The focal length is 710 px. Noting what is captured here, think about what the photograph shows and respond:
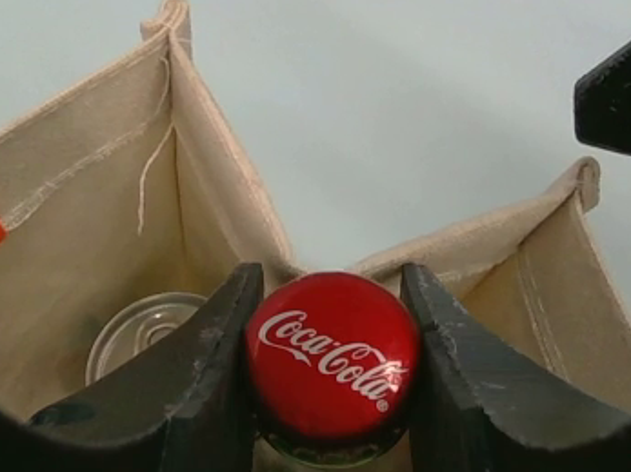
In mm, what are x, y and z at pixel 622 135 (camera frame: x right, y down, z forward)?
(55, -18, 124)

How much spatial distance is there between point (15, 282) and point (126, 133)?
48 mm

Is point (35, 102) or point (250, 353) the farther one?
point (35, 102)

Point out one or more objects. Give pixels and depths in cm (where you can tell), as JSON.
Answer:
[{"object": "can", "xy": [140, 329]}, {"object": "canvas bag", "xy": [102, 184], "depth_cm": 18.7}, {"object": "Coca-Cola bottle", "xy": [333, 354], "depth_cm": 9.8}]

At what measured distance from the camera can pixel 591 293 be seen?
0.152 meters

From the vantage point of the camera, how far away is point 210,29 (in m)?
0.487

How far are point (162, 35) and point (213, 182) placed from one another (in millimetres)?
36

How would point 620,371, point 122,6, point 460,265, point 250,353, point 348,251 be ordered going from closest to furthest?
point 250,353
point 620,371
point 460,265
point 348,251
point 122,6

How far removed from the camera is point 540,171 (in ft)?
1.461

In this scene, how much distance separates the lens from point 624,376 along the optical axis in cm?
14.5

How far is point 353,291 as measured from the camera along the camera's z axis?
11.2cm

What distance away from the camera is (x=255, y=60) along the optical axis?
0.476 m

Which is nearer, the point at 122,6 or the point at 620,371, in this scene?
the point at 620,371

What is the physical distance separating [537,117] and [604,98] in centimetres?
35.8

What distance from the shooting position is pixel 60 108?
0.520 ft

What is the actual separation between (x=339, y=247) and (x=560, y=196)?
0.861ft

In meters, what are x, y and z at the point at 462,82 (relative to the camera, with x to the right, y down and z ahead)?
(0.100, -0.104, 0.473)

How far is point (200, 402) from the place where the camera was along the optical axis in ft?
0.268
